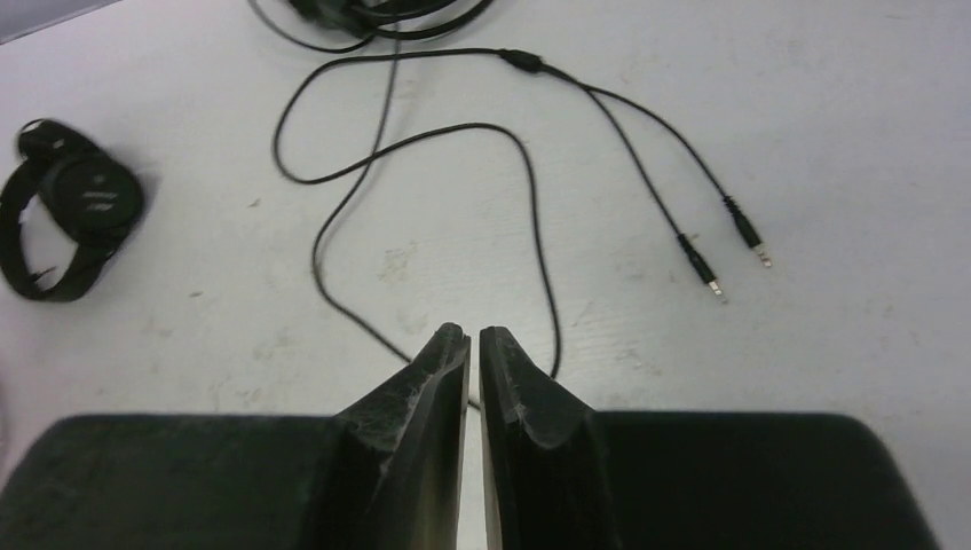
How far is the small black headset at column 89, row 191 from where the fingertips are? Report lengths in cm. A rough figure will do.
Around 45 centimeters to the small black headset at column 89, row 191.

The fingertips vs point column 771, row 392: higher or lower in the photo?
The fingertips are higher in the photo.

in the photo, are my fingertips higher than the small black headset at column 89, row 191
No.

